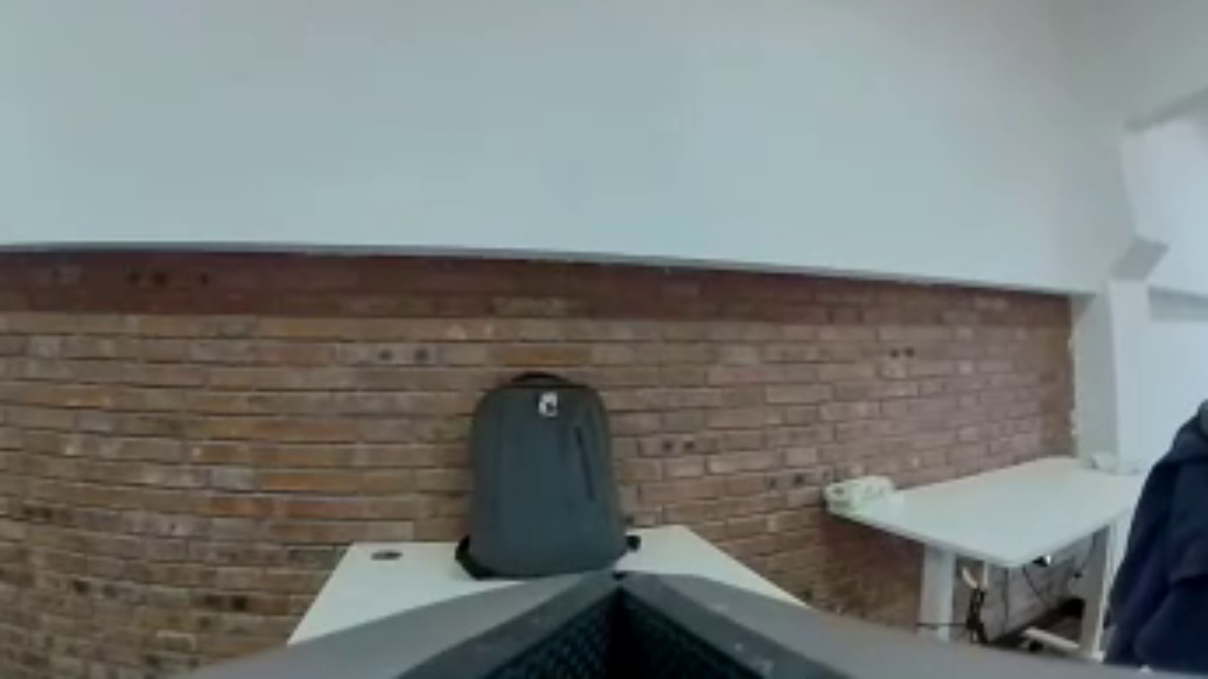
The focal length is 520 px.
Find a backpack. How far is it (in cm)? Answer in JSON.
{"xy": [544, 495], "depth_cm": 95.6}
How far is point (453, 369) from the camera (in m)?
1.19
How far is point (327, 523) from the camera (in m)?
1.07
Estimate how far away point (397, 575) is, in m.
0.91
